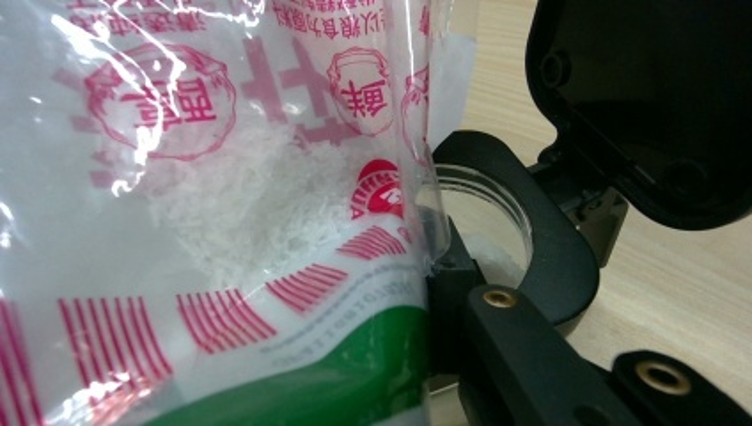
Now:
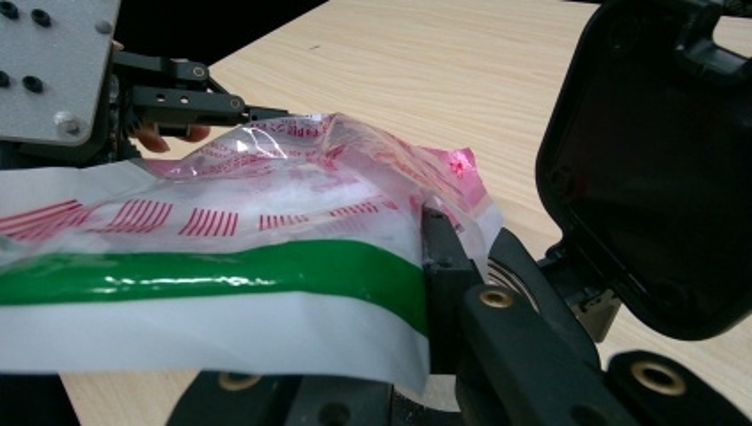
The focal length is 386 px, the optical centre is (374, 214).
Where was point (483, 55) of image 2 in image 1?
out of view
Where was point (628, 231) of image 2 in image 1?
[635, 112]
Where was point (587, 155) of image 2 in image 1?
[586, 27]
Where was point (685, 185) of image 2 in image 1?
[711, 27]
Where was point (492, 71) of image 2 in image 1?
out of view
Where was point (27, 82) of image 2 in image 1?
out of view
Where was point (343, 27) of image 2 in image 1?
out of view
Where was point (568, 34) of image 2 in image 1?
out of view
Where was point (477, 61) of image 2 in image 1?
out of view
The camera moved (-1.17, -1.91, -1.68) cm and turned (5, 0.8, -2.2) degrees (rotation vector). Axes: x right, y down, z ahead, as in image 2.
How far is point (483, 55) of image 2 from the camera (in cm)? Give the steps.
Match in image 1: out of view, so can't triangulate
Depth by eye ~ 40.3 cm
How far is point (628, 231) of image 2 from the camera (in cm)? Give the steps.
Match in image 1: (635, 112)
Lens distortion: small
Corrected for the turn = (635, 112) rotated by (-5, -0.8, 2.2) degrees = (626, 158)
Disparity in y = 158 - 231 = -73 px
Pixels from centre = 158 - 214 = -56 px
Depth = (focal length * move down - pixels from centre * move ahead) / disparity = (386 * (-1.91) - (-56) * (-1.68)) / (-73) = (-737.26 - 94.08) / (-73) = -831.34 / (-73) = 11.4 cm
